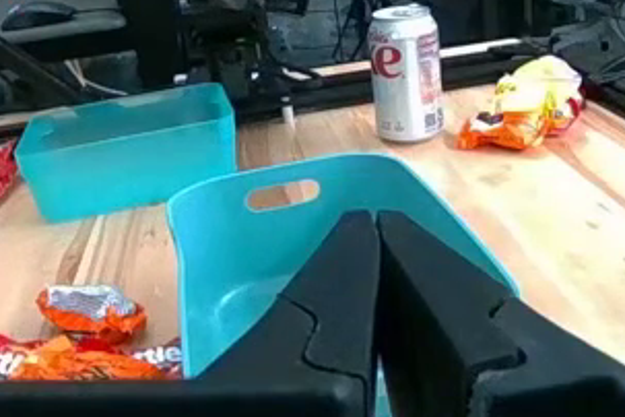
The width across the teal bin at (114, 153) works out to 17.8 cm.
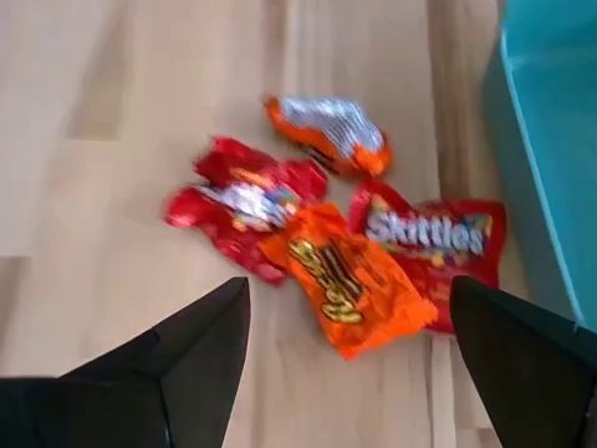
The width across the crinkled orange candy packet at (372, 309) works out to 4.3 cm.
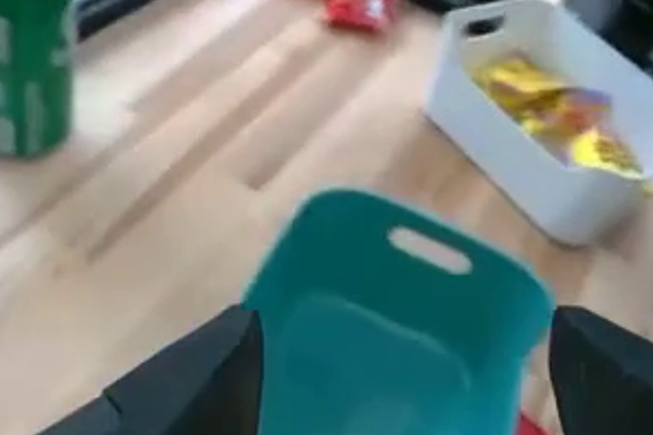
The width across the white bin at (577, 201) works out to 20.3 cm.
